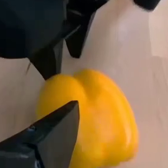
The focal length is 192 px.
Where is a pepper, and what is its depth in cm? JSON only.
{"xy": [89, 121], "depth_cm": 12.7}
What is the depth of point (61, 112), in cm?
8.9
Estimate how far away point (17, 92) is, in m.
0.186
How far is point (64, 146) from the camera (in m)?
0.083
